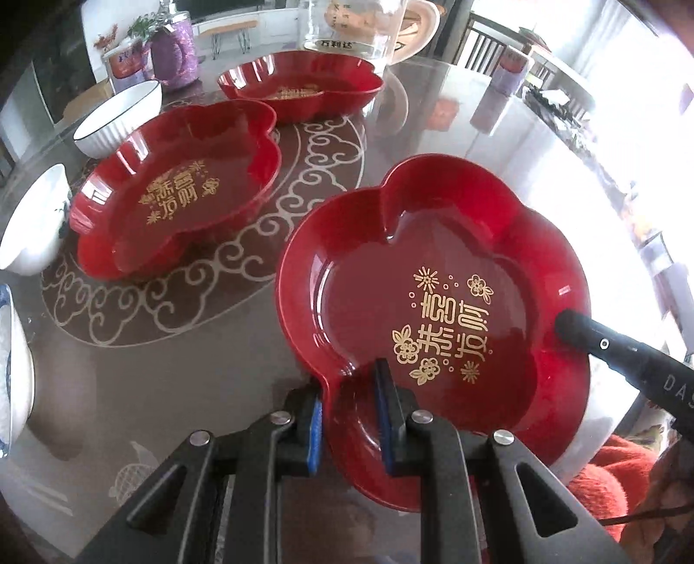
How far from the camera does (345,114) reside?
0.224 metres

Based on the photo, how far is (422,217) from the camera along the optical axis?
0.502ft

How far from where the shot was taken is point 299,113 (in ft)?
0.656

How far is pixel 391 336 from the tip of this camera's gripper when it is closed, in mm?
26

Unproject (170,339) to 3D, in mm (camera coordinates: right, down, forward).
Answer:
(-107, 25, 131)

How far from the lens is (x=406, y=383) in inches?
5.05

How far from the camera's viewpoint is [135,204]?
6.10 inches

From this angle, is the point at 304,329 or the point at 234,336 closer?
the point at 304,329

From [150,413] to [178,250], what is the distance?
0.097 meters

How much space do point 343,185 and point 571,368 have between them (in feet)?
0.662

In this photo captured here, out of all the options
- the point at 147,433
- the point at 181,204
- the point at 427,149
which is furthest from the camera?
the point at 427,149

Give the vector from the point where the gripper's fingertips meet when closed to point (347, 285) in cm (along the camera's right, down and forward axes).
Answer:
(-0.2, -4.1, 0.7)

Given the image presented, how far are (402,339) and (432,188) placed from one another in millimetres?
89

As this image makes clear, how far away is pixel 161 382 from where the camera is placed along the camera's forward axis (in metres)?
0.121

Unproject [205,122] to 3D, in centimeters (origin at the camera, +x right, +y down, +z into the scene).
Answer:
(-12.8, -15.4, 17.0)

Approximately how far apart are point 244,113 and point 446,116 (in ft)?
0.817

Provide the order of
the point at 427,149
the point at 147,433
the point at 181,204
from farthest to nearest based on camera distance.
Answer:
the point at 427,149 → the point at 181,204 → the point at 147,433

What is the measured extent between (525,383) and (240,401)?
0.166m

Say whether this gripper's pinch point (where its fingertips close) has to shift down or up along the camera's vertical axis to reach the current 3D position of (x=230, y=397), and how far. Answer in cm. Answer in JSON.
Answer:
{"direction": "down", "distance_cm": 1.8}

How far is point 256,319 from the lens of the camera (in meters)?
0.144

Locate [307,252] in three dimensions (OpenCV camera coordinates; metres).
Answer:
(-0.020, -0.021, 0.119)

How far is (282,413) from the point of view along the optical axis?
0.261 ft

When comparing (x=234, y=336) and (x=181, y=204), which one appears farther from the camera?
(x=181, y=204)

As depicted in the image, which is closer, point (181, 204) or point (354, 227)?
point (354, 227)

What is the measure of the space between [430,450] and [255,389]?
100mm

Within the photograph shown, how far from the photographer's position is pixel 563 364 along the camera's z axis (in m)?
0.120

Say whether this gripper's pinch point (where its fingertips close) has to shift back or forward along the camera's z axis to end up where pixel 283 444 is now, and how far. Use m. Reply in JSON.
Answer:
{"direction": "back", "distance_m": 0.061}
